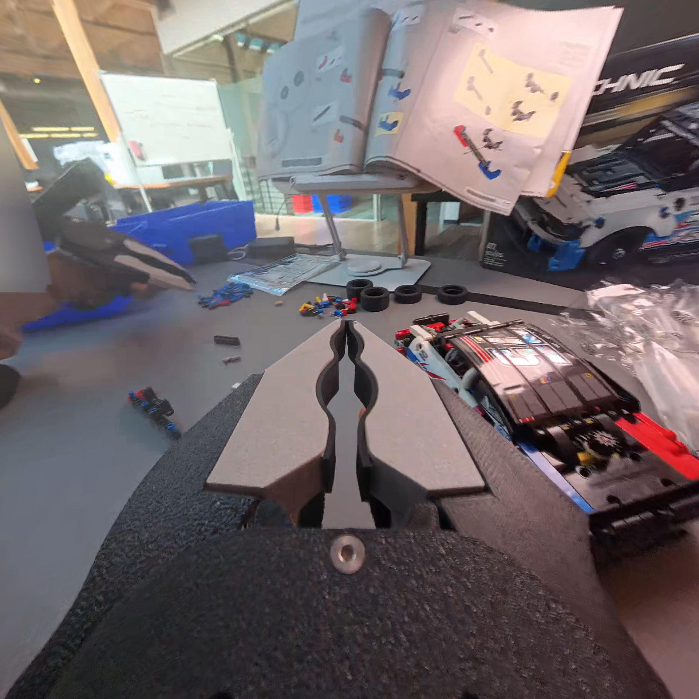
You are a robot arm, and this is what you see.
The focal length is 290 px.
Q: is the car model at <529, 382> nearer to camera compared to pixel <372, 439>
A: no
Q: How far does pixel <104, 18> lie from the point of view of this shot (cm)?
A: In camera coordinates, pixel <104, 18> has a depth of 432.1cm.
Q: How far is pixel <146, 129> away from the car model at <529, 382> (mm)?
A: The distance separating pixel <146, 129> and the car model at <529, 382> is roughly 3443mm.
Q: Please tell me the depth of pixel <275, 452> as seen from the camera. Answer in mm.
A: From the lens, pixel <275, 452> is about 71mm away.
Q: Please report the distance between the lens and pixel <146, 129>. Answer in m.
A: Pixel <146, 129> sits 2.448m from the camera.
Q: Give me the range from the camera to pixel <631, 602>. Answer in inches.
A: Relative to the camera, pixel <631, 602> sits at a depth of 5.8in.
